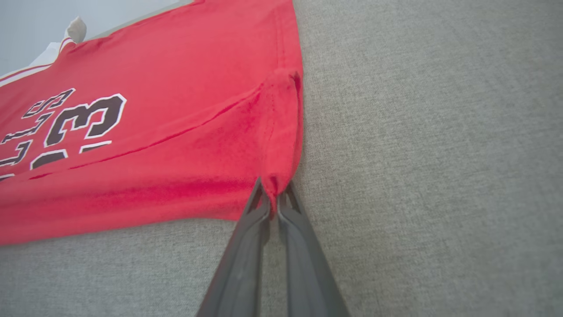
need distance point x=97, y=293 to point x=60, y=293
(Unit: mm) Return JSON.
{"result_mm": 29}
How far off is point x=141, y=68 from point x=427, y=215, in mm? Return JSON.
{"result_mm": 245}
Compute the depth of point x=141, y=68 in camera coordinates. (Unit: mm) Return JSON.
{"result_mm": 193}
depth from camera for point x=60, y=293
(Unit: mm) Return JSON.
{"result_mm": 116}
